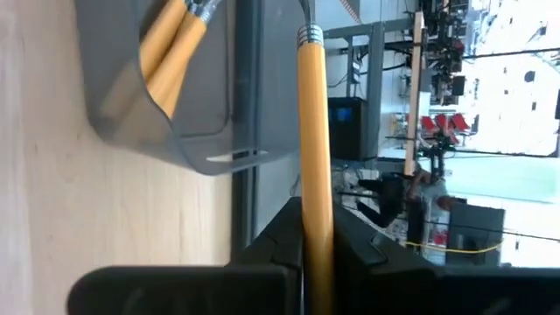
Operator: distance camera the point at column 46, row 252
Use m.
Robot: 0.148 m
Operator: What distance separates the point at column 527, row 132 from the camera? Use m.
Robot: 3.262 m
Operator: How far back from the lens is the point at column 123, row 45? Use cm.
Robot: 13.7 cm
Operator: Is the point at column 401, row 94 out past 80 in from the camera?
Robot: yes
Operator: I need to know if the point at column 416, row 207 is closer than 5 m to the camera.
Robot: yes
